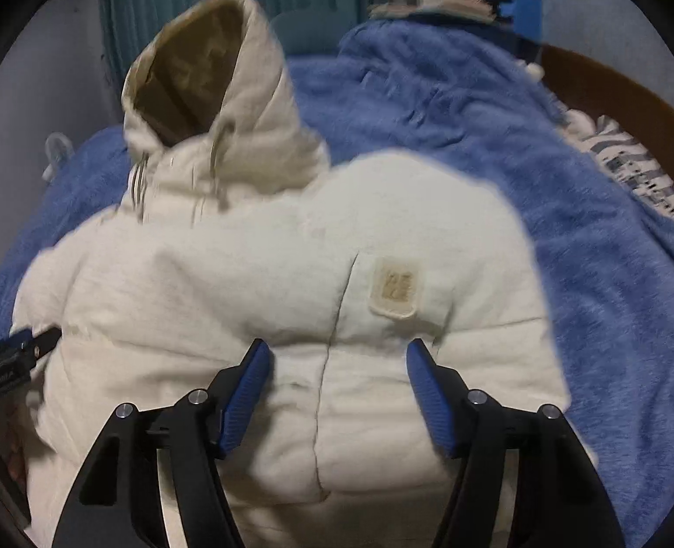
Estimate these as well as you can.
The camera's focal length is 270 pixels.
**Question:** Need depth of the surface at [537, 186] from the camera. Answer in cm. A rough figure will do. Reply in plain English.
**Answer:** The camera is separated from the surface at [537, 186] by 23 cm.

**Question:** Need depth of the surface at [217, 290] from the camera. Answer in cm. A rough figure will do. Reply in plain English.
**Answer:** The camera is separated from the surface at [217, 290] by 12 cm.

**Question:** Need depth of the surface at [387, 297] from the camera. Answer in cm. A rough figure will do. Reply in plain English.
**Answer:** The camera is separated from the surface at [387, 297] by 12 cm.

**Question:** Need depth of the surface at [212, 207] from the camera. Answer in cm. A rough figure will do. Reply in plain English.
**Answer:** The camera is separated from the surface at [212, 207] by 21 cm.

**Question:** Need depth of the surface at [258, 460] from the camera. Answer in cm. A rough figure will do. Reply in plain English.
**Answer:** The camera is separated from the surface at [258, 460] by 8 cm.

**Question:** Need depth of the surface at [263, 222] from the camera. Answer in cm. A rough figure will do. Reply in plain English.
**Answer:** The camera is separated from the surface at [263, 222] by 15 cm.

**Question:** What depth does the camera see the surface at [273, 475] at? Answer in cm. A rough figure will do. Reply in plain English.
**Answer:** In camera coordinates, the surface at [273, 475] has a depth of 8 cm.

